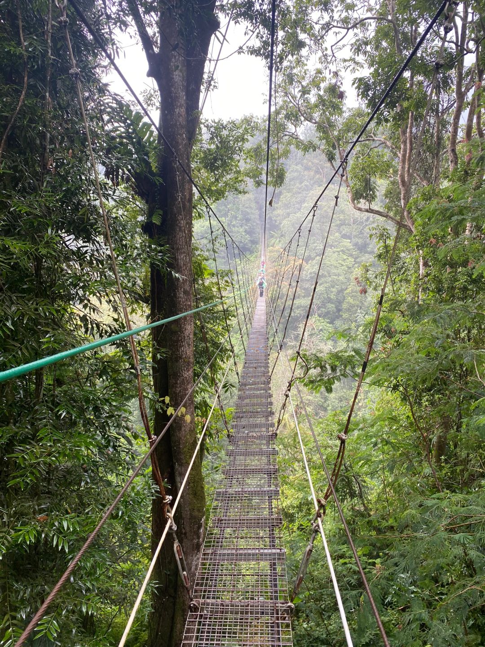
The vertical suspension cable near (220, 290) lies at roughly 491 cm from the camera.
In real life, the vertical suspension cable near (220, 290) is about 256 cm long.
